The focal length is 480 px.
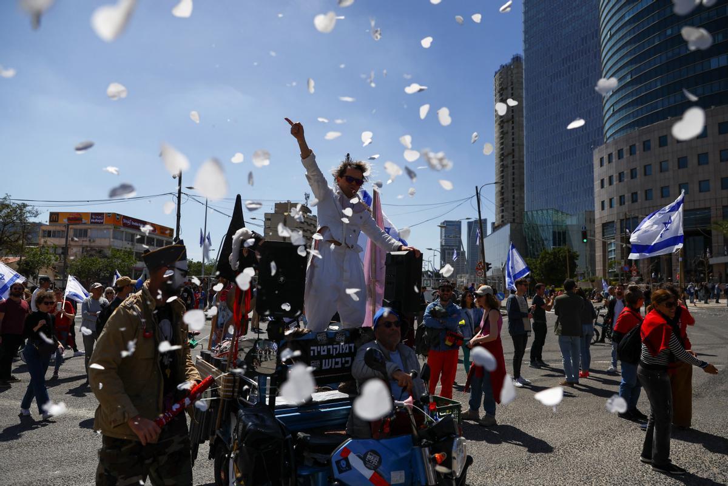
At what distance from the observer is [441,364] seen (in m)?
6.77

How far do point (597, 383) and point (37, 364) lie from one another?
9.50 metres

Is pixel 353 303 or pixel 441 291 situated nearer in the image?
pixel 353 303

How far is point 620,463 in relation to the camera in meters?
4.96

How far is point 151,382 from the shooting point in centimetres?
292

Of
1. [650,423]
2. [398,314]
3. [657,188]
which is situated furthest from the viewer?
[657,188]

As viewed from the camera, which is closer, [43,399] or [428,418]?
[428,418]

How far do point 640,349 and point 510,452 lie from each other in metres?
2.16

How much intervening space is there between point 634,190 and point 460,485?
74.1 m

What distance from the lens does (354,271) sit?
4328 mm

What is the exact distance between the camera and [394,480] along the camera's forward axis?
2770mm

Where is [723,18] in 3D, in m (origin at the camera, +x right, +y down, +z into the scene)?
(45.92, -28.64, 61.38)

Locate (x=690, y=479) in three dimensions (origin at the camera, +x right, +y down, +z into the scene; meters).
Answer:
(3.10, 2.25, 4.57)

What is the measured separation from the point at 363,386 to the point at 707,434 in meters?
5.09

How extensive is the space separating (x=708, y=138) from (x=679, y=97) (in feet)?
21.7

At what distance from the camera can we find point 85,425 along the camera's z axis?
6316mm

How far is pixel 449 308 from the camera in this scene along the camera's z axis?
7078mm

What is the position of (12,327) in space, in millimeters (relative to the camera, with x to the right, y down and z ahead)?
(-6483, 1549, 8859)

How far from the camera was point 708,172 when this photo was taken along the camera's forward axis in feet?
194

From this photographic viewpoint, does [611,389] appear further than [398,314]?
Yes

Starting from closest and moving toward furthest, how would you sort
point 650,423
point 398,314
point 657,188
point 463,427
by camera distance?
point 398,314 → point 650,423 → point 463,427 → point 657,188

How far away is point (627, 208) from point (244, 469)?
248 feet

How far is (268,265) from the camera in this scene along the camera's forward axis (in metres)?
3.78
